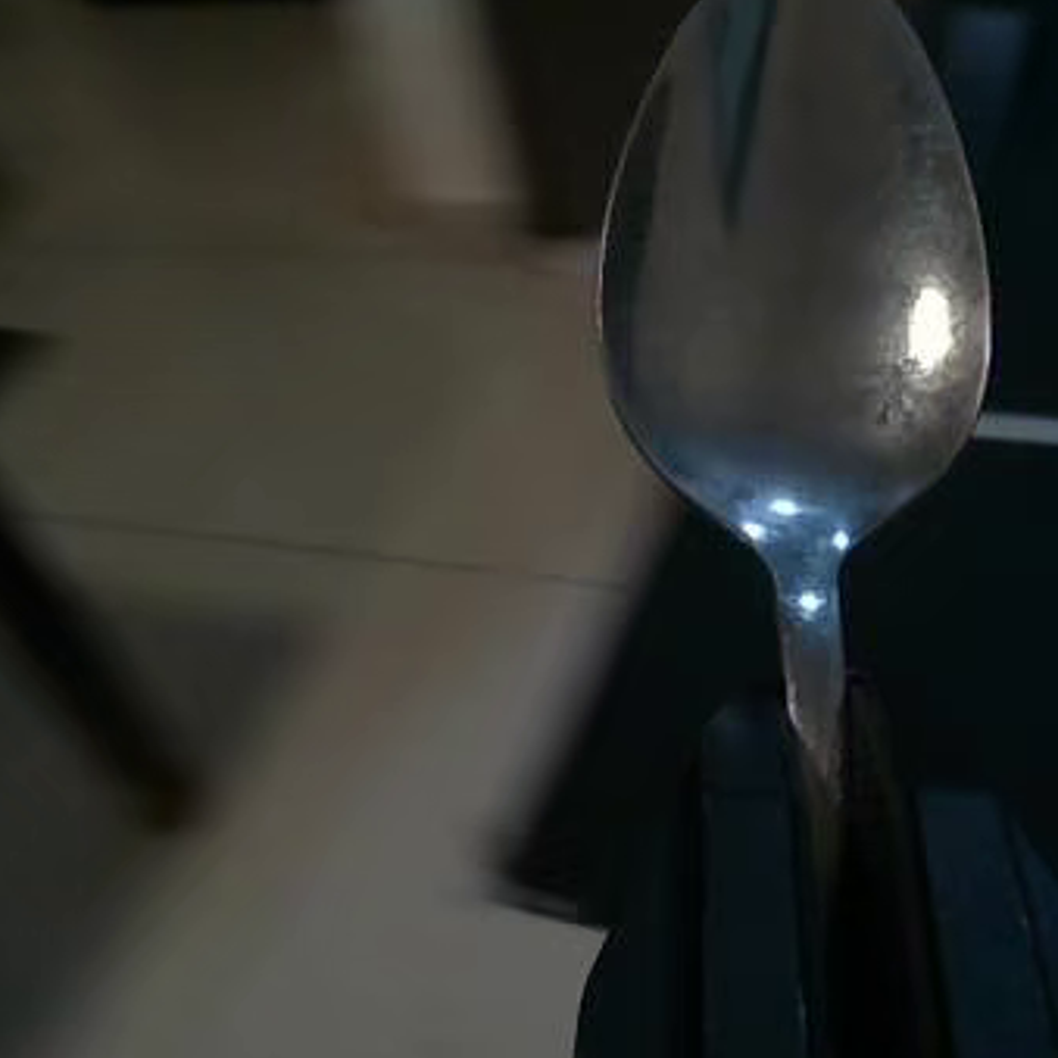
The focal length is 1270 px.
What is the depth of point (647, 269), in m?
0.130
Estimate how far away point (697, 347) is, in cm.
12.8
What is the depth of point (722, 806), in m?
0.087
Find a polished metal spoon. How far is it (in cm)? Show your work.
Pixel: (794, 263)
Endpoints: (610, 379), (984, 379)
Apparent size = 984 - 610 = 374 px
True size: about 4.0 cm
Distance = focal length * true size / apparent size = 1270 * 4.0 / 374 = 13.6 cm
